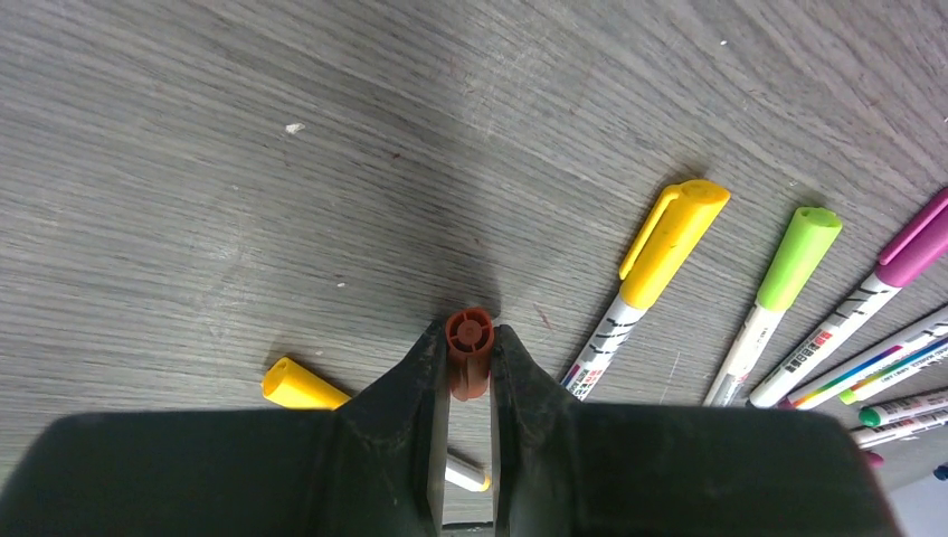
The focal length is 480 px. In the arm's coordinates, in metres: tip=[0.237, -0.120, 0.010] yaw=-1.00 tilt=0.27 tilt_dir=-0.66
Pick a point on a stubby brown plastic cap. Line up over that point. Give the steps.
Stubby brown plastic cap: pixel (468, 331)
Where the gripper would land: (465, 329)
Error right in the image ≈ -0.002 m
Error up in the image ≈ 0.012 m
Image right, in the arm's axes = (cos(yaw), sin(yaw)) = (cos(-1.00), sin(-1.00)) = (0.540, -0.841)
Image up, in the arm's axes = (-sin(yaw), cos(yaw)) = (0.841, 0.540)
Move = error right × image right + error up × image up = -0.002 × (0.540, -0.841) + 0.012 × (0.841, 0.540) = (0.009, 0.008) m
Goal = tip + move = (0.237, -0.120) + (0.009, 0.008) = (0.246, -0.112) m
Length of the move = √(0.009² + 0.008²) = 0.012 m
Already lined up (within 0.02 m)? 0.012 < 0.02, so yes
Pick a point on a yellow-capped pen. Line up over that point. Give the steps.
Yellow-capped pen: pixel (671, 241)
Where the gripper would land: (465, 329)
Error right in the image ≈ 0.054 m
Error up in the image ≈ 0.033 m
Image right, in the arm's axes = (cos(yaw), sin(yaw)) = (cos(-1.00), sin(-1.00)) = (0.540, -0.841)
Image up, in the arm's axes = (-sin(yaw), cos(yaw)) = (0.841, 0.540)
Move = error right × image right + error up × image up = 0.054 × (0.540, -0.841) + 0.033 × (0.841, 0.540) = (0.057, -0.028) m
Goal = tip + move = (0.237, -0.120) + (0.057, -0.028) = (0.294, -0.148) m
Length of the move = √(0.057² + (-0.028)²) = 0.064 m
Already lined up (within 0.02 m)? 0.064 ≥ 0.02, so no
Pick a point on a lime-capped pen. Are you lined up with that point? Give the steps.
Lime-capped pen: pixel (796, 257)
Where the gripper would land: (465, 329)
Error right in the image ≈ 0.102 m
Error up in the image ≈ 0.016 m
Image right, in the arm's axes = (cos(yaw), sin(yaw)) = (cos(-1.00), sin(-1.00)) = (0.540, -0.841)
Image up, in the arm's axes = (-sin(yaw), cos(yaw)) = (0.841, 0.540)
Move = error right × image right + error up × image up = 0.102 × (0.540, -0.841) + 0.016 × (0.841, 0.540) = (0.069, -0.077) m
Goal = tip + move = (0.237, -0.120) + (0.069, -0.077) = (0.306, -0.197) m
Length of the move = √(0.069² + (-0.077)²) = 0.103 m
Lined up (within 0.02 m)? 0.103 ≥ 0.02, so no
